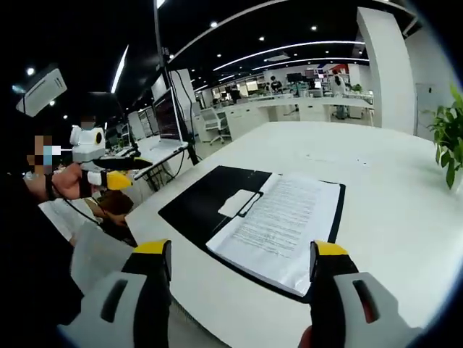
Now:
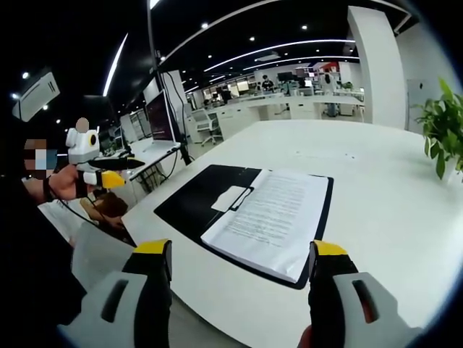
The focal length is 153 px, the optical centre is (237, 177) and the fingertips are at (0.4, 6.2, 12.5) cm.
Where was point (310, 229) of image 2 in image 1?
[321, 239]
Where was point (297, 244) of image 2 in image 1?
[306, 255]
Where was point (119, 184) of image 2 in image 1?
[124, 185]
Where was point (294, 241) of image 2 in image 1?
[304, 253]
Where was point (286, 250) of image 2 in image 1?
[295, 262]
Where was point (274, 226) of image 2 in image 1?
[283, 236]
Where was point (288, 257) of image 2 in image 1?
[297, 270]
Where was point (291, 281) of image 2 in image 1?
[299, 295]
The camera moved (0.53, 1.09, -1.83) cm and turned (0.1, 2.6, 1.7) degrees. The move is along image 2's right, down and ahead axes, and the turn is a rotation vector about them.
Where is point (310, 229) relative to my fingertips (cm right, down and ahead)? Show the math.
Same point in image 1: (321, 239)
Lens distortion: too large to triangulate
Depth ~ 26.0 cm
Right of the camera ~ 14.1 cm
Down from the camera ~ 10.0 cm
Offset = (right, down, depth) - fingertips = (14.1, 10.0, 26.0) - (0.4, 6.2, 12.5) = (13.7, 3.8, 13.5) cm
Between the fingers? no
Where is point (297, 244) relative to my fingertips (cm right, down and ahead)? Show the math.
Same point in image 1: (306, 255)
Lens distortion: too large to triangulate
Depth ~ 23.8 cm
Right of the camera ~ 10.7 cm
Down from the camera ~ 11.9 cm
Offset = (right, down, depth) - fingertips = (10.7, 11.9, 23.8) - (0.4, 6.2, 12.5) = (10.3, 5.7, 11.3) cm
Between the fingers? no
